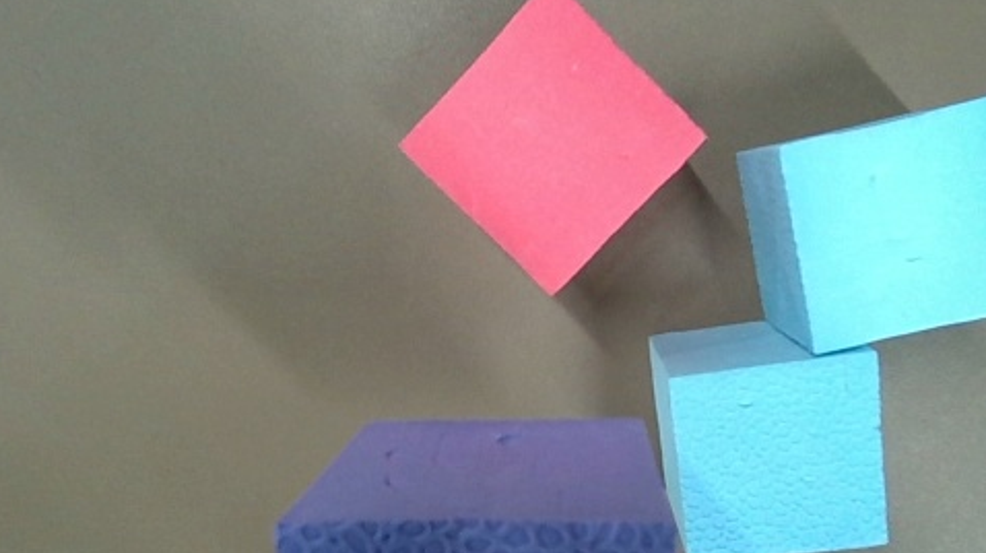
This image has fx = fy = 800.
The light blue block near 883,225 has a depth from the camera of 22 cm.
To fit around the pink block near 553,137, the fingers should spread 6 cm.
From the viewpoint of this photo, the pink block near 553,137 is 22 cm away.
